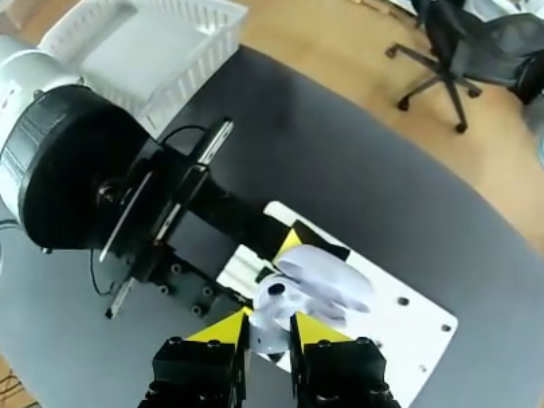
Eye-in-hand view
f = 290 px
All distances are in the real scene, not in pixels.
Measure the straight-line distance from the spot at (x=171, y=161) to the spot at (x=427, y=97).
Around 152.7 centimeters.
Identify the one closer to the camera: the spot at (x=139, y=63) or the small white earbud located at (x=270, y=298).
The small white earbud located at (x=270, y=298).
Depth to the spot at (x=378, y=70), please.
Around 130.2 centimeters.
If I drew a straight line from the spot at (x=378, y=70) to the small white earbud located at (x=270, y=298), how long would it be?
Around 149.9 centimeters.
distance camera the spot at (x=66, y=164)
Around 8.3 centimeters.
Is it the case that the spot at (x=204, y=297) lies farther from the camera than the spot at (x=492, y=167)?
No.
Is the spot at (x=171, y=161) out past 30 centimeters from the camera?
No.
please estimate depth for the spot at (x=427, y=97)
Around 126.9 centimeters.
